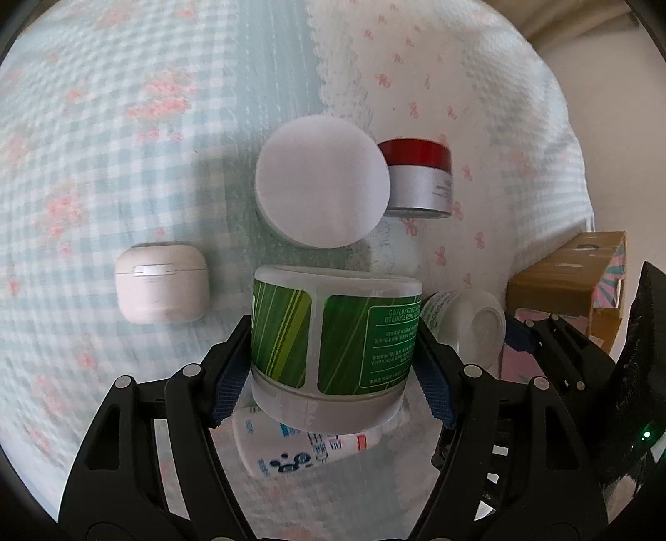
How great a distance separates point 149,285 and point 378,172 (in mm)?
141

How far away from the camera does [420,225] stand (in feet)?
0.609

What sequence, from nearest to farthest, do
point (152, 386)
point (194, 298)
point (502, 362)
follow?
point (152, 386) < point (194, 298) < point (502, 362)

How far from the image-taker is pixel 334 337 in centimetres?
7.5

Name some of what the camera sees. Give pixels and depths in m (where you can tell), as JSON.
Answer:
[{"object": "quilted bedspread", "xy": [125, 125]}, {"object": "brown cardboard box", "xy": [575, 275]}, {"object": "white-lidded green jar", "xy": [323, 187], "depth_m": 0.133}, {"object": "green-labelled white jar", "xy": [333, 341], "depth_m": 0.075}, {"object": "red-lidded silver jar", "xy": [421, 179], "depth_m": 0.148}, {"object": "white earbud case", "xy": [162, 287], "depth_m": 0.108}]

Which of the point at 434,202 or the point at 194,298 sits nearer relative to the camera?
the point at 194,298

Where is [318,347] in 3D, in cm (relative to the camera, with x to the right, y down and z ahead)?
(-0.4, 2.7, 7.6)

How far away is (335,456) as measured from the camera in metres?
0.130

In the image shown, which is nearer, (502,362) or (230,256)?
(230,256)

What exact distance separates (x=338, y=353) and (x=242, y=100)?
0.516ft

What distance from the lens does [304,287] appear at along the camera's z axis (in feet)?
0.253

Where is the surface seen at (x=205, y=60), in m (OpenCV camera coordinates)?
(-0.087, -0.137, 0.119)

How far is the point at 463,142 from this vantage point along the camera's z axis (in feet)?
0.653

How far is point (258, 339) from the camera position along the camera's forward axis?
8.9 cm

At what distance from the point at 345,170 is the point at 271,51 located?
11.3 centimetres

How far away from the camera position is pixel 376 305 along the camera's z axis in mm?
77

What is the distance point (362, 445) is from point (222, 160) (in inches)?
8.08

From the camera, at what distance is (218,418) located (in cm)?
6.6
